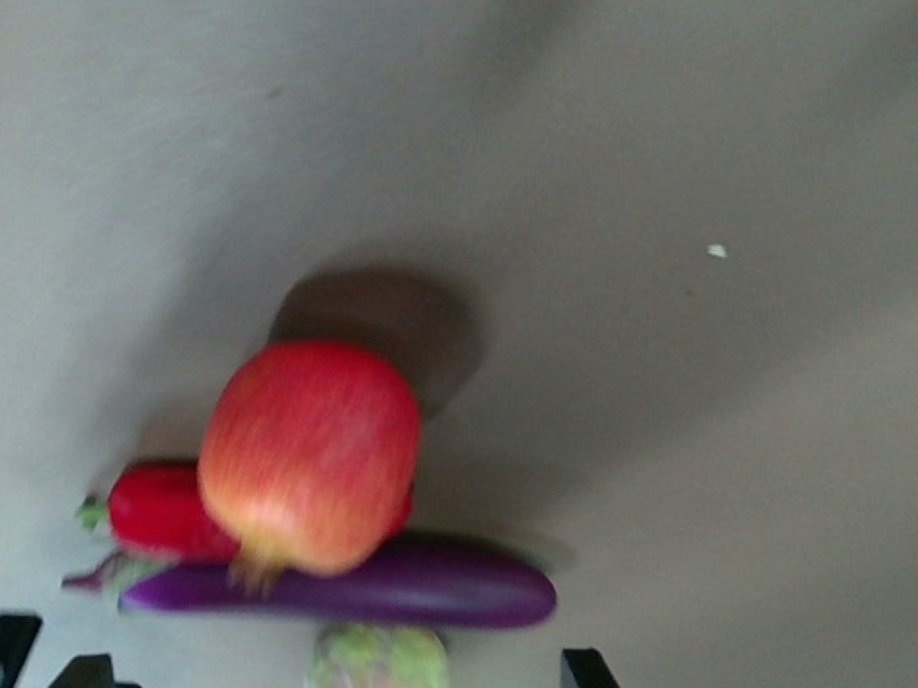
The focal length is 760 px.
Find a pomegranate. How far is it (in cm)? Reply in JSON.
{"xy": [308, 455], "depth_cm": 23.3}
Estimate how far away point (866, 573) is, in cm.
33.4
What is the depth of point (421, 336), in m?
0.272
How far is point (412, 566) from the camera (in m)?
0.336
